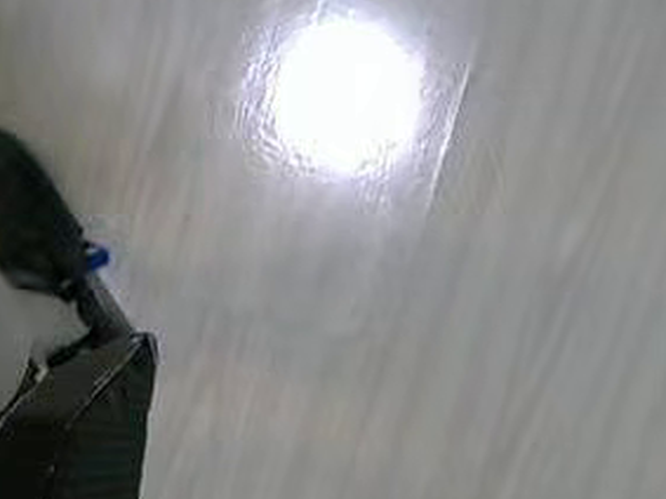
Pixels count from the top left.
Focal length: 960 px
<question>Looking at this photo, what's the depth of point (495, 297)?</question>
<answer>26.3 inches</answer>
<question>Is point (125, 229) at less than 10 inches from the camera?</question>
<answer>no</answer>
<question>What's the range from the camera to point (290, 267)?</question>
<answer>25.9 inches</answer>
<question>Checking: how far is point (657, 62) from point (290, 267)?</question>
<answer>11.3 inches</answer>
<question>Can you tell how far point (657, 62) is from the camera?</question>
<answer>25.4 inches</answer>
